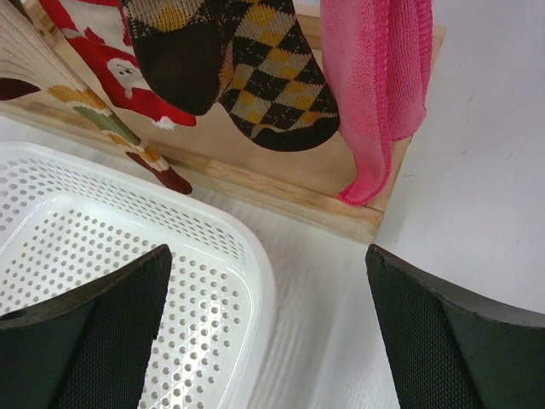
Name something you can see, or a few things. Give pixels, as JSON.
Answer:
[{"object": "diamond socks", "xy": [256, 77]}]

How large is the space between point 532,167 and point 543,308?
13.3cm

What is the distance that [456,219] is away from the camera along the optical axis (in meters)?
0.311

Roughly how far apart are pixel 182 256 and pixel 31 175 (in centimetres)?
19.2

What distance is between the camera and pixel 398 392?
11.2 centimetres

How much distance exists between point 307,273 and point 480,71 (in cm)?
30.1

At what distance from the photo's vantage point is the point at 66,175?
339 millimetres

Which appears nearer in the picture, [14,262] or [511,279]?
[511,279]

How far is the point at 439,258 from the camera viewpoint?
0.984 feet

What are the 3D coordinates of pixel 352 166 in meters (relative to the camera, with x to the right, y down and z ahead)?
(0.084, -0.040, 0.345)

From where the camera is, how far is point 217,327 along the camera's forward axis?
303 millimetres

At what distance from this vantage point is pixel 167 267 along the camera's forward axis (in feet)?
0.468

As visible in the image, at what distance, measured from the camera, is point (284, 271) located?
317mm

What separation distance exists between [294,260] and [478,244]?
168mm

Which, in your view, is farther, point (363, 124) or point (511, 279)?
point (511, 279)

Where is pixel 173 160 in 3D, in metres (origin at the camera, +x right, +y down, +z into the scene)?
(-0.098, -0.045, 0.332)

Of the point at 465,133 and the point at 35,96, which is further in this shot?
the point at 35,96

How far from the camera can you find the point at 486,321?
0.216ft
